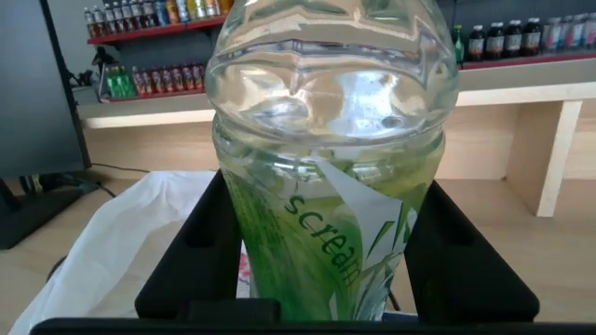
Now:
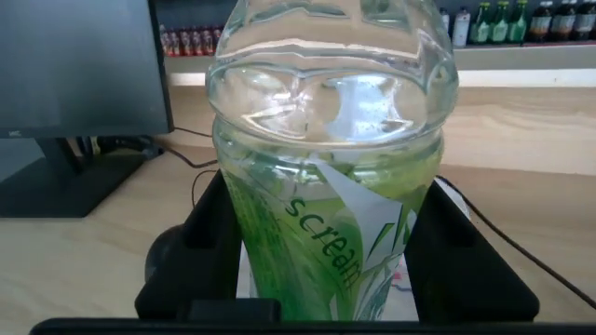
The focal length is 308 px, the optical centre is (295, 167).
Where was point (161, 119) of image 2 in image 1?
[77, 157]
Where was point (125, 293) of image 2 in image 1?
[21, 311]
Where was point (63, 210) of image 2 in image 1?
out of view
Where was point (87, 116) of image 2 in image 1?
[13, 159]
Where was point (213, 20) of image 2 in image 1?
[182, 59]
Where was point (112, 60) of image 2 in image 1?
[30, 111]
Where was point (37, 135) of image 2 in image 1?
out of view
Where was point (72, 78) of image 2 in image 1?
out of view
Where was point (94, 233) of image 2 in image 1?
[14, 262]
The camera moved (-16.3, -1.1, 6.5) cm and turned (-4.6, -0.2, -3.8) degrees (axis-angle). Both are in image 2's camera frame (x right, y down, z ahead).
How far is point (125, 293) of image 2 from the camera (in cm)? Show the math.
In image 1: (21, 311)
Lens distortion: small
With the camera's turn undone = (21, 311) rotated by (4.6, 0.2, 3.8) degrees = (23, 264)
Disparity in x = 23 − 125 = -102 px
Pixels from centre = 23 − 295 = -272 px
Depth = (focal length × move right − pixels from centre × move ahead) / disparity = (308 × (-16.3) − (-272) × 6.5) / (-102) = (-5020.4 − (-1768)) / (-102) = -3252.4 / (-102) = 31.9 cm
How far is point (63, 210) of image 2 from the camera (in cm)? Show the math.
In image 1: out of view, so can't triangulate
Estimated depth ≈ 45.9 cm
